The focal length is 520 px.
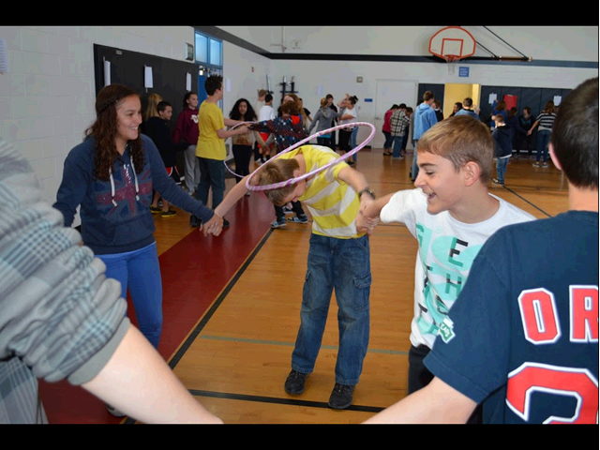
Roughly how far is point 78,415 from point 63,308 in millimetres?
2840

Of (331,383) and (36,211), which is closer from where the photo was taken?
(36,211)

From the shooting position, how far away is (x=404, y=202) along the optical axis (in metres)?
2.33

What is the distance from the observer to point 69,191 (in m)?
2.90

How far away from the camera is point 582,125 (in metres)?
0.95

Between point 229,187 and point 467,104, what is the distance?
5.97 m

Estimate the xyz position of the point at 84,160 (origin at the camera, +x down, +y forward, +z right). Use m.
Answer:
(-0.36, 2.92, -1.20)

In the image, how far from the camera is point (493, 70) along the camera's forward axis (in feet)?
61.7

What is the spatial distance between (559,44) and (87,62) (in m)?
17.1

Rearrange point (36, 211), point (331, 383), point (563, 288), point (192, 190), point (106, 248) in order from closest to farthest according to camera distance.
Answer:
point (36, 211), point (563, 288), point (106, 248), point (331, 383), point (192, 190)

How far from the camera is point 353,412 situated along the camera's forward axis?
329 cm

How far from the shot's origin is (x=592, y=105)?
3.08 feet

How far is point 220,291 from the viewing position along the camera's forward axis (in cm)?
522

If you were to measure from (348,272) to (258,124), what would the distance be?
474cm

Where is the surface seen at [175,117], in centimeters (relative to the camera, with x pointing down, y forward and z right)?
(-212, 1029, -245)

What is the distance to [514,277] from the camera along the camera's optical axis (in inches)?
37.5

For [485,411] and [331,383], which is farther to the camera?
[331,383]

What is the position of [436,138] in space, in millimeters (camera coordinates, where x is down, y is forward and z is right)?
(-331, 1990, 521)

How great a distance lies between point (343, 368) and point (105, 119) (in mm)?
2107

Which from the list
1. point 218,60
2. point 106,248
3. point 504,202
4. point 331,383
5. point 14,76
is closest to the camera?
point 504,202

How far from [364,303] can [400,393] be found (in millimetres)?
738

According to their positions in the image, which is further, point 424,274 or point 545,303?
point 424,274

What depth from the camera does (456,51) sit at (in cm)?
1830
